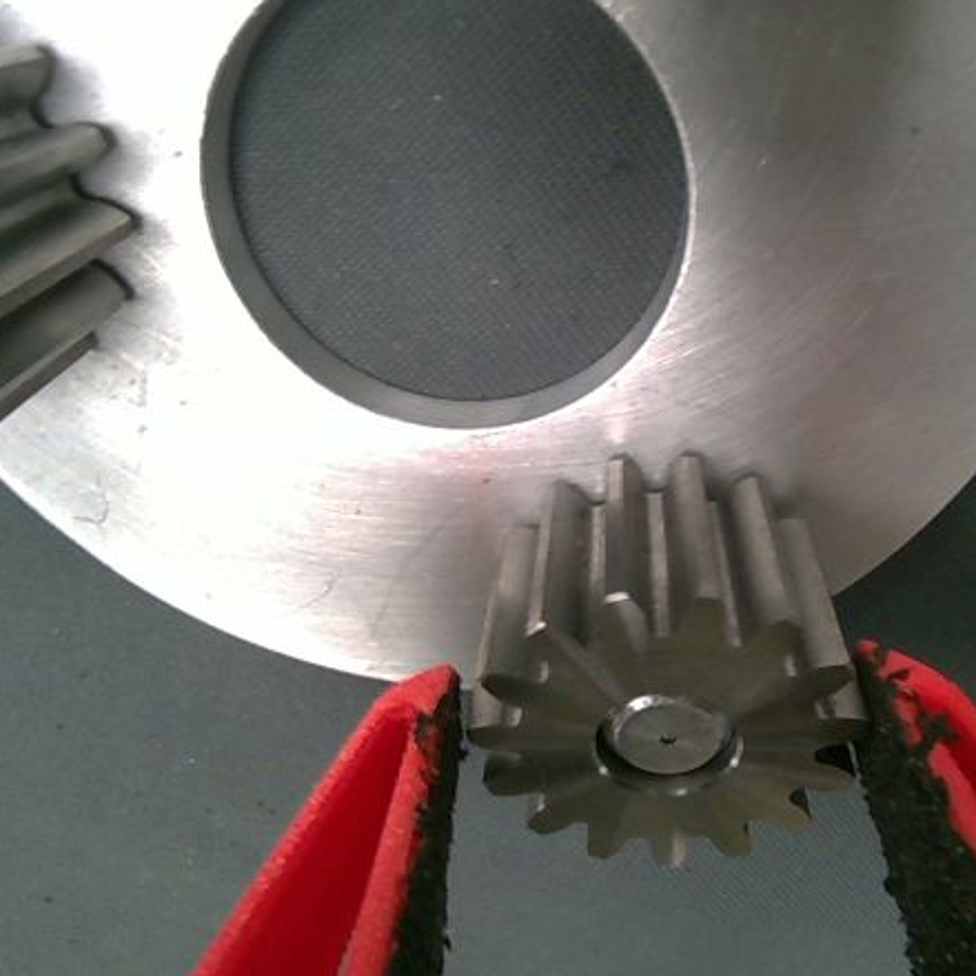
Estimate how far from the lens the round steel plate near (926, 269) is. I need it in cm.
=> 9.1 cm.
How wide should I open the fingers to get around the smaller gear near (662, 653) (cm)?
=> That'd be about 3.9 cm.
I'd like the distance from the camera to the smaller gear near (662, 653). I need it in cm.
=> Close to 8.3 cm.
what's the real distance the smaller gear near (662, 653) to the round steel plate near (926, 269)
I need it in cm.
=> About 4.9 cm.
